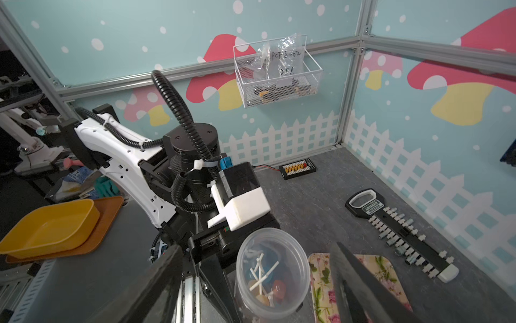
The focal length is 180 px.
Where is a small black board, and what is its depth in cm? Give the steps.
Location: (297, 168)
Endpoints: (280, 173), (314, 164)
Apparent size = sqrt((314 - 280)^2 + (173 - 164)^2) = 35 px
Real size ≈ 15.2 cm
Depth = focal length * real size / apparent size = 180 * 15.2 / 35 = 78.2 cm
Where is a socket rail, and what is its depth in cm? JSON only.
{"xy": [366, 205], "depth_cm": 61.5}
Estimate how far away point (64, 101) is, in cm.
54.1
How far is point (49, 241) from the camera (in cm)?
63.0
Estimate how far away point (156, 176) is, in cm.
29.4
